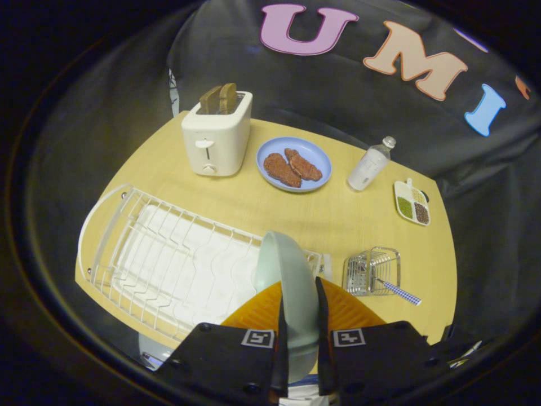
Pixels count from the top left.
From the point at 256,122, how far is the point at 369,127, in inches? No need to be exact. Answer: They're about 17 inches apart.
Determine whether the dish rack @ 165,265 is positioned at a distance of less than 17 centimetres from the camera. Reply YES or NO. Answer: NO.
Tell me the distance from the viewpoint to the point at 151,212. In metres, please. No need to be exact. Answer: About 0.37 metres.
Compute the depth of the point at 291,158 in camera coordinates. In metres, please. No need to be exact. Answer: The depth is 0.49 metres.
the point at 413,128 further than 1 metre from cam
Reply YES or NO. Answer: NO.
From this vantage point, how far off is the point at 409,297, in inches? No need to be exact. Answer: The depth is 7 inches.
